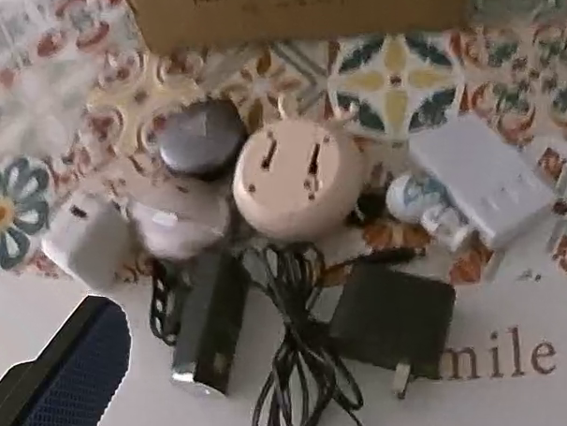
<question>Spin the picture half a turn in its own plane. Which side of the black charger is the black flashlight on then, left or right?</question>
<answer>right</answer>
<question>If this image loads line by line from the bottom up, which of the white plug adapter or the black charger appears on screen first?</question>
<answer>the black charger</answer>
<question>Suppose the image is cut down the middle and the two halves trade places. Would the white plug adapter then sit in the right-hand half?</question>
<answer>yes</answer>
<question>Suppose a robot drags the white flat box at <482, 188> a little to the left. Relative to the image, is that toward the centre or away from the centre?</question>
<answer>toward the centre</answer>
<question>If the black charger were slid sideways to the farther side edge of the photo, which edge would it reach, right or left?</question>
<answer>left</answer>
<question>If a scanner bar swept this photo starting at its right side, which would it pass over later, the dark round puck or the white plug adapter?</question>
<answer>the white plug adapter</answer>
